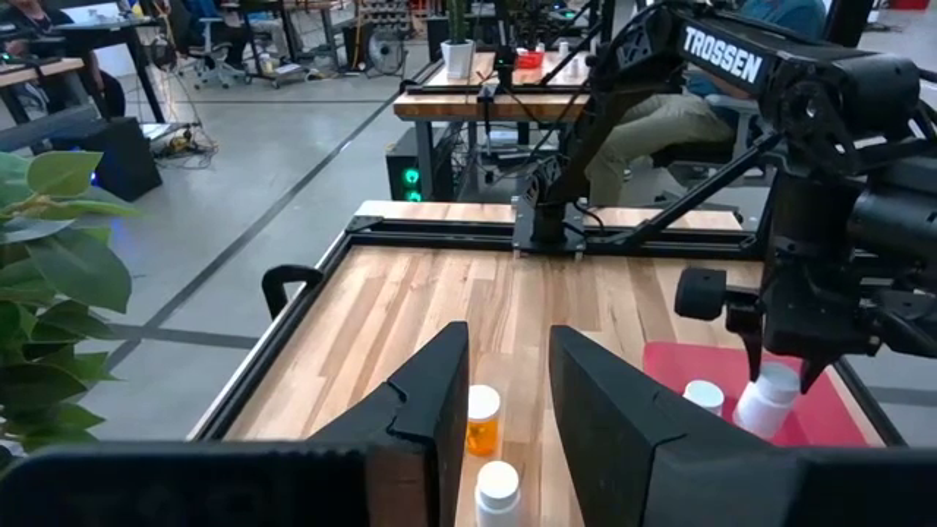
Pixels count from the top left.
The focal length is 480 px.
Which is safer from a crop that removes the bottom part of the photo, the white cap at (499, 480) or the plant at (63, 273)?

the plant

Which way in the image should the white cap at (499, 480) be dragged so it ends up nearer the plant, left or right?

left

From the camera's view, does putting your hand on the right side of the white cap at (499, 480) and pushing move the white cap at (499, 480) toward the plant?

yes

